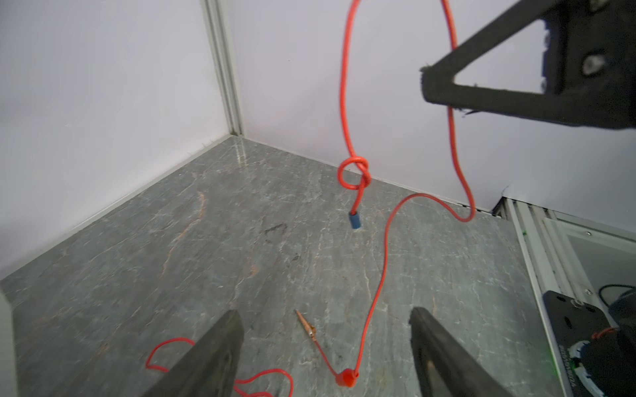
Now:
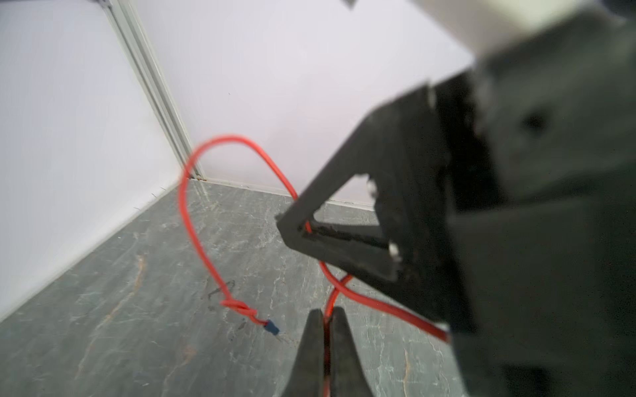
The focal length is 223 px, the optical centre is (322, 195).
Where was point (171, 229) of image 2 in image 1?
[225, 175]
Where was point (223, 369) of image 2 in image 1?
[283, 286]
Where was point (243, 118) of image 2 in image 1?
[298, 86]
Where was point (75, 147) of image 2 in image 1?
[153, 87]
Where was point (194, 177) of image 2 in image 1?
[238, 135]
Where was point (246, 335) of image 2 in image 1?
[300, 265]
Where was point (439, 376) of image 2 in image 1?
[460, 317]
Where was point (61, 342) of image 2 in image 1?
[145, 246]
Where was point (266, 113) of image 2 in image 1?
[321, 84]
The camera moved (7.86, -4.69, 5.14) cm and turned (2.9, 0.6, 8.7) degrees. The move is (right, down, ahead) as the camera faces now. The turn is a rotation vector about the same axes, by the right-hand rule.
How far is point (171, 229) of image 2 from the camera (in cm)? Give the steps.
Same point in image 1: (225, 175)
Lens distortion: small
With the camera's turn undone = (225, 175) rotated by (-2.9, -0.6, -8.7) degrees = (221, 201)
Disparity in x = 221 - 171 = 50 px
Pixels from centre = 221 - 322 = -101 px
Depth = (focal length * move right - pixels from centre * move ahead) / disparity = (223 * 7.86 - (-101) * 5.14) / 50 = (1752.78 - (-519.14)) / 50 = 2271.92 / 50 = 45.4 cm
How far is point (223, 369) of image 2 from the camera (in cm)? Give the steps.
Same point in image 1: (283, 286)
Lens distortion: small, but non-square pixels can throw off triangulation
Depth by eye ≈ 26.5 cm
